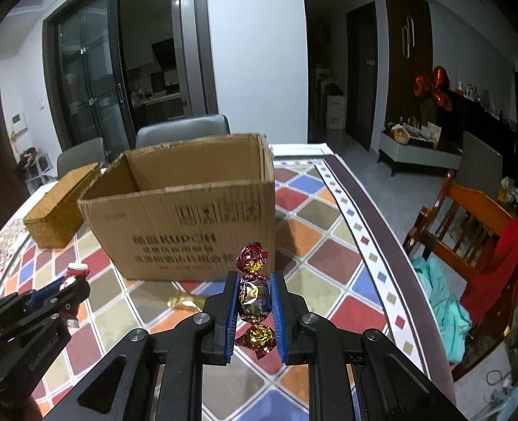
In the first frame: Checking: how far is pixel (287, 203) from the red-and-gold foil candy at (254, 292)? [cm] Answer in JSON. {"estimate_cm": 32}
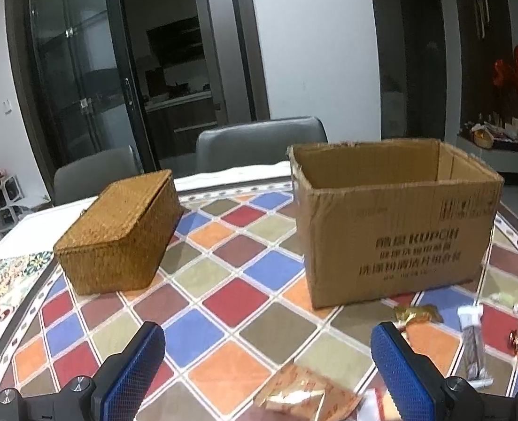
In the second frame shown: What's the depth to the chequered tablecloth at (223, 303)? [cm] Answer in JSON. {"estimate_cm": 35}
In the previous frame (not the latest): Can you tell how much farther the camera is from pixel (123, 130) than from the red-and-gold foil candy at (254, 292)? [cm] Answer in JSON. {"estimate_cm": 131}
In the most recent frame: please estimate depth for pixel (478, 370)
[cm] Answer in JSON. {"estimate_cm": 18}
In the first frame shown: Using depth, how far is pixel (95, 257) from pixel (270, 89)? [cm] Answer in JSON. {"estimate_cm": 129}
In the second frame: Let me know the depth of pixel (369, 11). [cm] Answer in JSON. {"estimate_cm": 113}
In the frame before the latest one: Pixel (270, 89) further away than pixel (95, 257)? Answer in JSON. {"estimate": true}
